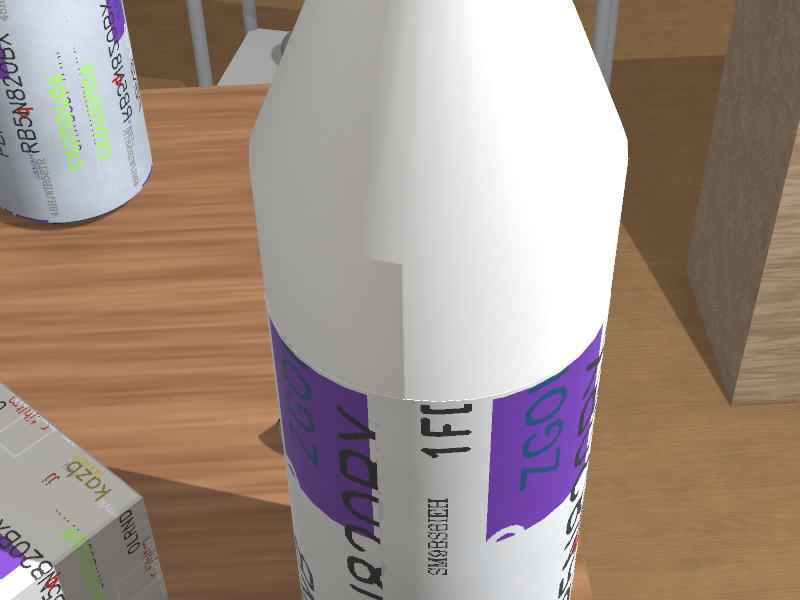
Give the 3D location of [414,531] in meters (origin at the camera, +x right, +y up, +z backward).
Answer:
(0.003, -0.051, -0.280)

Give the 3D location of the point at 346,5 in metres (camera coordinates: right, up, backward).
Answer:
(-0.009, 0.051, -0.217)

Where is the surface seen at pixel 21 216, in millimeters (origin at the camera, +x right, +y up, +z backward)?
(-157, 35, -523)

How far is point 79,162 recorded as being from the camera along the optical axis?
50.4 centimetres

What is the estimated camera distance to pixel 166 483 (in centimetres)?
42.7

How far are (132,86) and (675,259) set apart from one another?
1.459 meters

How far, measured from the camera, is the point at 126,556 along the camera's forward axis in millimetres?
336

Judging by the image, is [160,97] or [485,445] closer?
[485,445]

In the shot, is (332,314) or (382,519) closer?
(332,314)

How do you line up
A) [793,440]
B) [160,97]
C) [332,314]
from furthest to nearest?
1. [793,440]
2. [160,97]
3. [332,314]

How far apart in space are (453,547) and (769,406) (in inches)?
57.37

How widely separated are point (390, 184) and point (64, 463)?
0.158 metres

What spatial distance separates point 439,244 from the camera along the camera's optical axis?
0.737ft

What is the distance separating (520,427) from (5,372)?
26.7 centimetres

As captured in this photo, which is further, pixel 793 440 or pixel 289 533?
pixel 793 440

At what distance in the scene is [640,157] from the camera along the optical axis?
2.060 m

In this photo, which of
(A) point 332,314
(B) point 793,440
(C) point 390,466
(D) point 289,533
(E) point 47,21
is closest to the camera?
(A) point 332,314

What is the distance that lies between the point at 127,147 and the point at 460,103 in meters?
0.326

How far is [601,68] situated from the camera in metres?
1.542

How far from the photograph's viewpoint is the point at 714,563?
148.1cm

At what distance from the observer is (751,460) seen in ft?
5.228

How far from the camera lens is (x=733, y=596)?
1.448 meters

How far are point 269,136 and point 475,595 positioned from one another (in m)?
0.124
